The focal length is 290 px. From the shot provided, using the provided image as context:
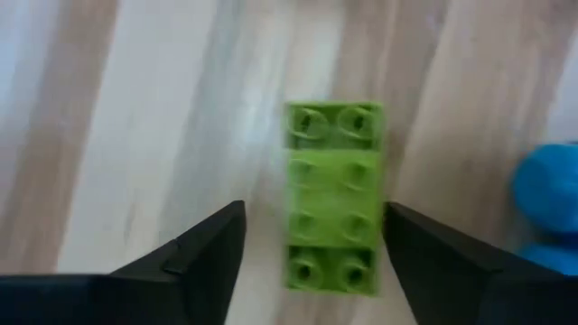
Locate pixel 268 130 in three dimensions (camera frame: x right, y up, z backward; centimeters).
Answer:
(-0.9, 1.4, -11.8)

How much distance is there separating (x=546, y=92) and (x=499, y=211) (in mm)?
46

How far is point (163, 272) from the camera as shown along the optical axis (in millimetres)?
58

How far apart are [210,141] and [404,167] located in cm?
7.8

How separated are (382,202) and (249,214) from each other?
5.3 centimetres

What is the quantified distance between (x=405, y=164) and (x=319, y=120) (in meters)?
0.04

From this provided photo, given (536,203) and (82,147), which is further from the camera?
(82,147)

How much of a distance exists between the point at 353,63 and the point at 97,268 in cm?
14.1

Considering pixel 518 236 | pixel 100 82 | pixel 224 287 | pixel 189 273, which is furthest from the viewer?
pixel 100 82

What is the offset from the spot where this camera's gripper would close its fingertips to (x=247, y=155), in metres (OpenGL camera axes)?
(-0.028, 0.023, -0.010)

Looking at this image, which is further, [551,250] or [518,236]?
[518,236]

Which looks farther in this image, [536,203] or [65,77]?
[65,77]

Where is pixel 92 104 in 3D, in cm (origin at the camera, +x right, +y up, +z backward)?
(-8.8, 2.7, -12.8)

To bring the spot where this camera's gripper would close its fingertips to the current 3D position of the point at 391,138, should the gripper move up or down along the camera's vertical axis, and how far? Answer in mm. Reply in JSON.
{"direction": "up", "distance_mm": 29}

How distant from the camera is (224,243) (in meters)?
0.08

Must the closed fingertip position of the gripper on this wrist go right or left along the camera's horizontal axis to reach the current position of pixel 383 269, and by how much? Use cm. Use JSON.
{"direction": "right", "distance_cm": 2.6}

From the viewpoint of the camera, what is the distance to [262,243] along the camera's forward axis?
11.9cm

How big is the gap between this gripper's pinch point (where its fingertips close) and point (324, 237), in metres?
0.02

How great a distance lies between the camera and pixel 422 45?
0.11 metres

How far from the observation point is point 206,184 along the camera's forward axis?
0.12 m

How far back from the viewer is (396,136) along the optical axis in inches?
4.39

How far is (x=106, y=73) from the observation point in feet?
0.42

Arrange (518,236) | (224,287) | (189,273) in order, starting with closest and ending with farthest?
(189,273)
(224,287)
(518,236)

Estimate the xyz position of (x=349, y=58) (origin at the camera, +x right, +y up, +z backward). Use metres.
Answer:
(0.023, 0.041, -0.113)

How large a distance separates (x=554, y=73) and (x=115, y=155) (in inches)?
6.90

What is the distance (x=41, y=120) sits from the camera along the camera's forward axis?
0.13 m

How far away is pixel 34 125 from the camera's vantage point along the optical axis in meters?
0.13
